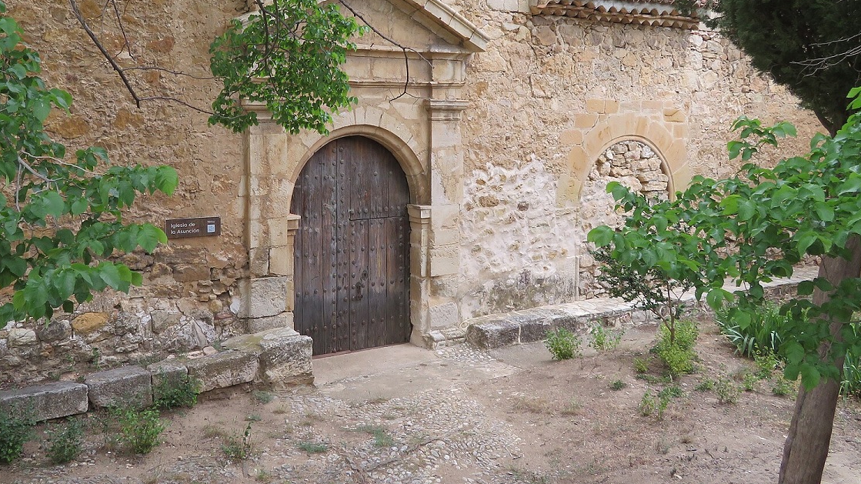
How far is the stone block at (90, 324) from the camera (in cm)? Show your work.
Opposite edges: (72, 328), (108, 314)
True size ≈ 27.8 cm
Apparent size = sqrt((108 - 72)^2 + (328 - 314)^2) = 39 px
Focal length ≈ 700 px
Depth = focal length * true size / apparent size = 700 * 27.8 / 39 = 499.0 cm
